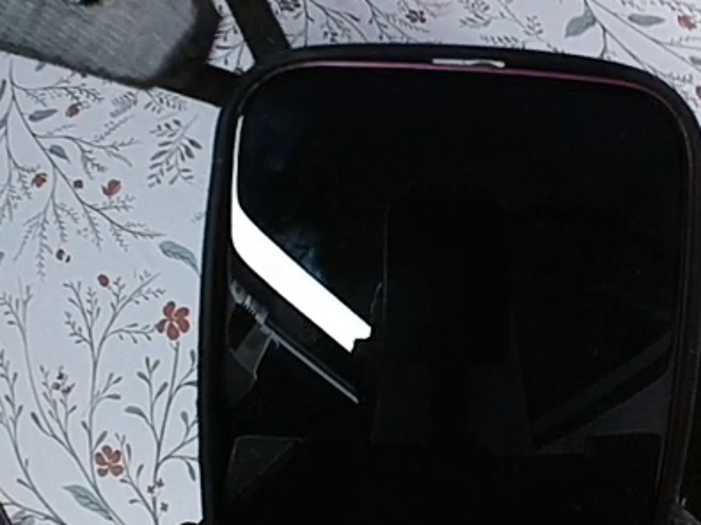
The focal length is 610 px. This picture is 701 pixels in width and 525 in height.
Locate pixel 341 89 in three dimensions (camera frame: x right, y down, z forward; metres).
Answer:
(-0.002, -0.025, 0.085)

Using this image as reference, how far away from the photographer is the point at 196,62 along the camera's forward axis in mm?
80

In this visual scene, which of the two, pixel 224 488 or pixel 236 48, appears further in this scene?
pixel 236 48

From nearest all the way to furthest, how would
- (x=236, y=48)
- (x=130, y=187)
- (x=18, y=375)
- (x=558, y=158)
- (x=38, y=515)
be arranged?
(x=558, y=158) < (x=38, y=515) < (x=18, y=375) < (x=130, y=187) < (x=236, y=48)

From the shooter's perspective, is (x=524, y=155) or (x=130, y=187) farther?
(x=130, y=187)

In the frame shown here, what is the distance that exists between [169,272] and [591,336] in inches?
10.32

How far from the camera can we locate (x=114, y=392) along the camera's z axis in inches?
11.06

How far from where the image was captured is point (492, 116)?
82 mm

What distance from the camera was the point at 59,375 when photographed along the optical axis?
0.943 feet

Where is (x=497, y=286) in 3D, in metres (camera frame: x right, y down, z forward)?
(0.021, 0.003, 0.083)

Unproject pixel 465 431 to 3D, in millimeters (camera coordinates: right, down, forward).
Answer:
(16, 24, 83)

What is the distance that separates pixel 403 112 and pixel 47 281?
29.3 centimetres

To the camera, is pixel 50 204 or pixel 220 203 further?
pixel 50 204

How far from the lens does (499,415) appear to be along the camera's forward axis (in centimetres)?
8.3

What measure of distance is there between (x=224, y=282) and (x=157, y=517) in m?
0.211

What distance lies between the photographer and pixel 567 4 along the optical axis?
0.383 m

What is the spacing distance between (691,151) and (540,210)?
0.025 meters

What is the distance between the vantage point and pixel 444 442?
0.275ft

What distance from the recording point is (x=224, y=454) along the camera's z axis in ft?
0.289

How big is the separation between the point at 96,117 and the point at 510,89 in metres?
0.349

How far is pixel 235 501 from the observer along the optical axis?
0.288 ft

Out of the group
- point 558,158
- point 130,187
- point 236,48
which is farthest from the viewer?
point 236,48
